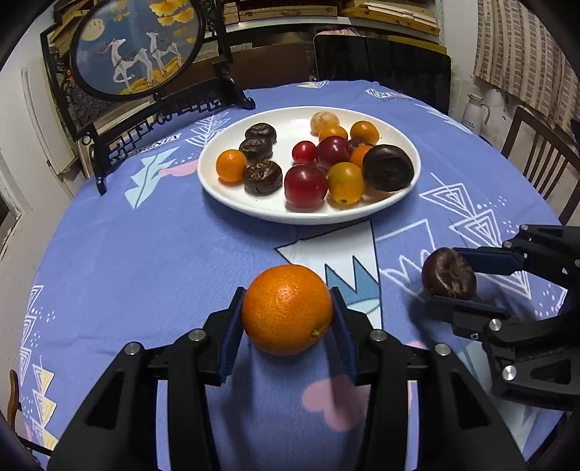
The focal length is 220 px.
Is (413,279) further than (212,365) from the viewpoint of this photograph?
Yes

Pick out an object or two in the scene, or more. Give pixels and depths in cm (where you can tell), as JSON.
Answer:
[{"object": "blue cloth", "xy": [145, 261], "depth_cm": 19.1}, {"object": "white jug", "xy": [475, 112]}, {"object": "wooden chair", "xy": [537, 152]}]

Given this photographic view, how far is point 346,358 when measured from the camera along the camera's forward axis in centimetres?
7.5

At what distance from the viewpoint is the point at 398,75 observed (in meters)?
1.37

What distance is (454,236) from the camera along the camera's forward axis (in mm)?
171

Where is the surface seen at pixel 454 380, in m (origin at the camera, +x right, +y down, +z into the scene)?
(0.057, 0.048, 0.048)

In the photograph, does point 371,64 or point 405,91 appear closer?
point 405,91

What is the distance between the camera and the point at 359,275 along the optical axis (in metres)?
0.16

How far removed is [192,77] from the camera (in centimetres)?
87.1

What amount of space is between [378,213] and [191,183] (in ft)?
0.74

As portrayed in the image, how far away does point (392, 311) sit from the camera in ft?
0.46

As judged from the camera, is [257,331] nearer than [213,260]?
Yes

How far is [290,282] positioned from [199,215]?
164 millimetres

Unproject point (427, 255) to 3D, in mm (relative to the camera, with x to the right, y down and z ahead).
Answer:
(120, 15, 163)

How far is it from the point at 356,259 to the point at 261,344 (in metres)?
0.11

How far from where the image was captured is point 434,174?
0.23 m

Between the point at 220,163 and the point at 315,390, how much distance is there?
215 mm

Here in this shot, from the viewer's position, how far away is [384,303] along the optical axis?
14.4cm
